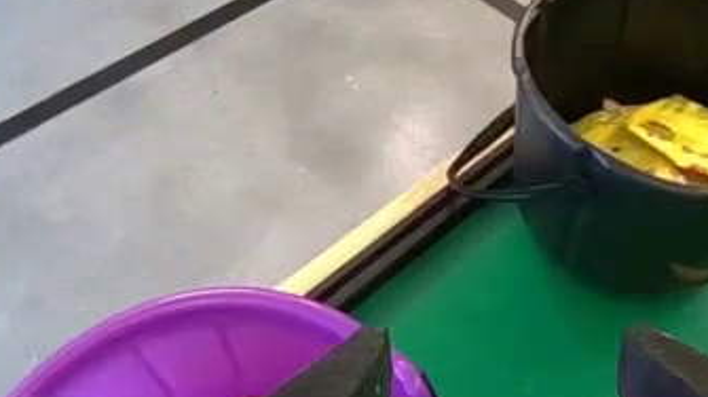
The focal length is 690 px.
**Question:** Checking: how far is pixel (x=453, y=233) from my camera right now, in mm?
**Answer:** 441

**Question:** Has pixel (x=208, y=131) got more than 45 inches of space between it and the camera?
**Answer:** Yes

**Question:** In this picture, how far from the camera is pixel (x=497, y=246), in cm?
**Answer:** 43.3

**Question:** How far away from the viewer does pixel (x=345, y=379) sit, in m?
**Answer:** 0.083

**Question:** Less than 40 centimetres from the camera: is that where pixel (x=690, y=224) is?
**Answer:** Yes

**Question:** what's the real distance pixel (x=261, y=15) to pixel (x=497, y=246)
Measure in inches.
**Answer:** 64.9

